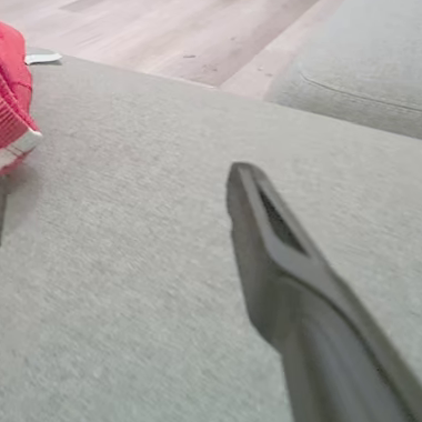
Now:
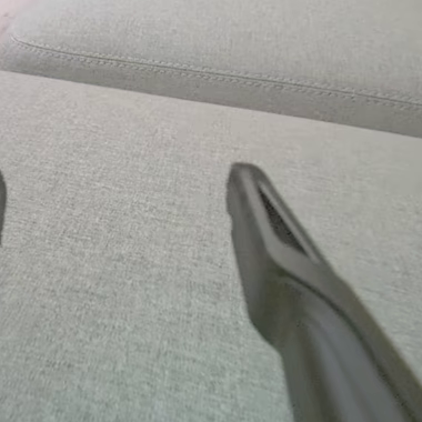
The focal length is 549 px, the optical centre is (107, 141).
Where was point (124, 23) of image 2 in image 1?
out of view
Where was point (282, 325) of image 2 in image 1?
on the gripper
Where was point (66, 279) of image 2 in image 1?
out of view
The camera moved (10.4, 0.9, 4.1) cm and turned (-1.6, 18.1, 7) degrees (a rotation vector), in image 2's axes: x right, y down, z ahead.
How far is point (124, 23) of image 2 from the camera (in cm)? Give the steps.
In image 1: out of view, so can't triangulate
Depth ≈ 55.3 cm
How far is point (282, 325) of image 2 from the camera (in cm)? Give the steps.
In image 1: it moves with the camera, so can't triangulate
Depth ≈ 8.2 cm
